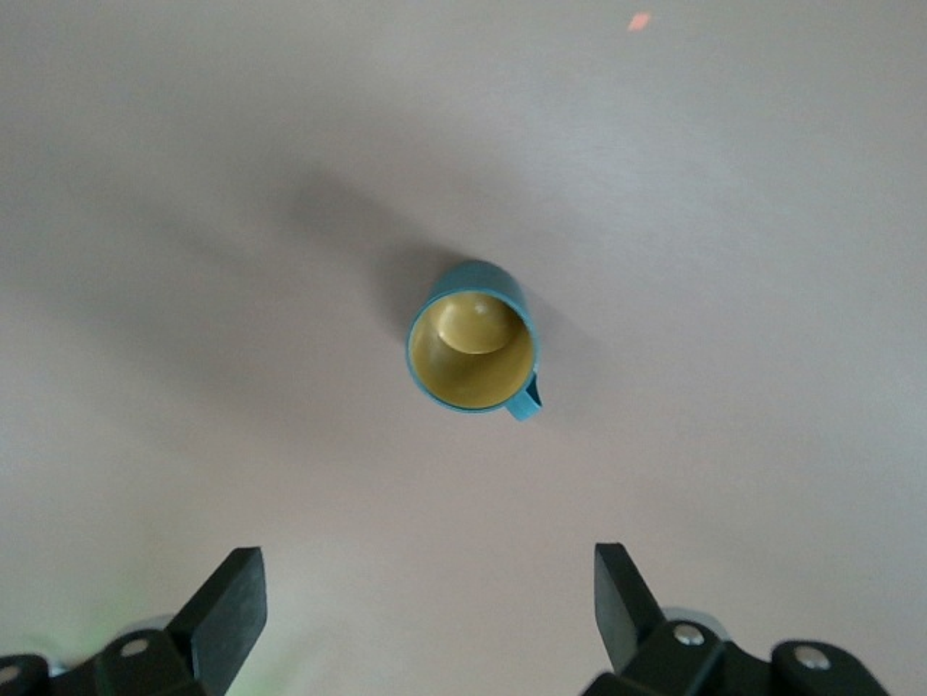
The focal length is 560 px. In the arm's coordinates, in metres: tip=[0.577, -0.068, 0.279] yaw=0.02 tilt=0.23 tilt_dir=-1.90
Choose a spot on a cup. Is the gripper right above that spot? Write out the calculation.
Cup: at (471, 344)
Where the gripper would land: (477, 310)
Offset right in the picture ~ -0.006 m
Offset up in the picture ~ -0.027 m
Picture right, in the arm's axes = (cos(yaw), sin(yaw)) = (cos(0.02), sin(0.02)) = (1.000, 0.020)
Picture up, in the arm's axes = (-sin(yaw), cos(yaw)) = (-0.020, 1.000)
Move = offset right * picture right + offset up * picture up = -0.006 * (1.000, 0.020) + (-0.027) * (-0.020, 1.000) = (-0.005, -0.027) m
Target = tip + move = (0.577, -0.068) + (-0.005, -0.027) = (0.572, -0.095) m
Distance to move = sqrt((-0.005)**2 + (-0.027)**2) = 0.027 m
Lined up (within 0.02 m)? 0.027 >= 0.02, so no
